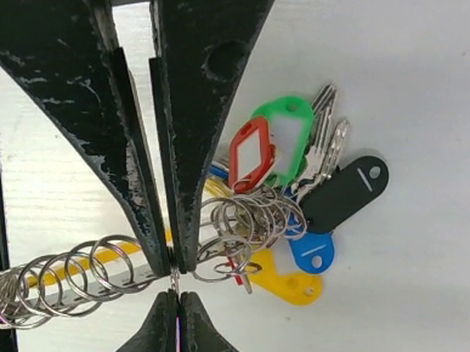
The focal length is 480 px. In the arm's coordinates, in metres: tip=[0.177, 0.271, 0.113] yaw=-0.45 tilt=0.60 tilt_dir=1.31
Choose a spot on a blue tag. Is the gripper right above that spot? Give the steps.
Blue tag: pixel (313, 249)
Going straight down, the gripper lands at: (206, 222)
Offset right in the picture ≈ 0.055 m
Offset up in the picture ≈ -0.011 m
Picture right, in the arm's axes = (cos(yaw), sin(yaw)) = (cos(-0.45), sin(-0.45)) = (0.900, -0.435)
Picture up, in the arm's axes = (-sin(yaw), cos(yaw)) = (0.435, 0.900)
Move = offset right × picture right + offset up × picture up = 0.055 × (0.900, -0.435) + (-0.011) × (0.435, 0.900) = (0.045, -0.034) m
New position = tip + move = (0.177, 0.271) + (0.045, -0.034) = (0.222, 0.237) m
Length of the move = √(0.045² + (-0.034)²) = 0.056 m
Lined up (within 0.02 m)? 0.056 ≥ 0.02, so no
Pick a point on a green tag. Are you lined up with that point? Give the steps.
Green tag: pixel (289, 115)
Going straight down, the gripper lands at: (206, 222)
Offset right in the picture ≈ 0.037 m
Offset up in the picture ≈ 0.055 m
Picture right, in the arm's axes = (cos(yaw), sin(yaw)) = (cos(-0.45), sin(-0.45)) = (0.900, -0.435)
Picture up, in the arm's axes = (-sin(yaw), cos(yaw)) = (0.435, 0.900)
Move = offset right × picture right + offset up × picture up = 0.037 × (0.900, -0.435) + 0.055 × (0.435, 0.900) = (0.057, 0.033) m
New position = tip + move = (0.177, 0.271) + (0.057, 0.033) = (0.234, 0.304) m
Length of the move = √(0.057² + 0.033²) = 0.066 m
Lined up (within 0.02 m)? 0.066 ≥ 0.02, so no
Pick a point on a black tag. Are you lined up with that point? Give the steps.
Black tag: pixel (360, 182)
Going straight down, the gripper lands at: (206, 222)
Offset right in the picture ≈ 0.074 m
Offset up in the picture ≈ 0.024 m
Picture right, in the arm's axes = (cos(yaw), sin(yaw)) = (cos(-0.45), sin(-0.45)) = (0.900, -0.435)
Picture up, in the arm's axes = (-sin(yaw), cos(yaw)) = (0.435, 0.900)
Move = offset right × picture right + offset up × picture up = 0.074 × (0.900, -0.435) + 0.024 × (0.435, 0.900) = (0.077, -0.011) m
New position = tip + move = (0.177, 0.271) + (0.077, -0.011) = (0.254, 0.260) m
Length of the move = √(0.077² + (-0.011)²) = 0.078 m
Lined up (within 0.02 m)? 0.078 ≥ 0.02, so no
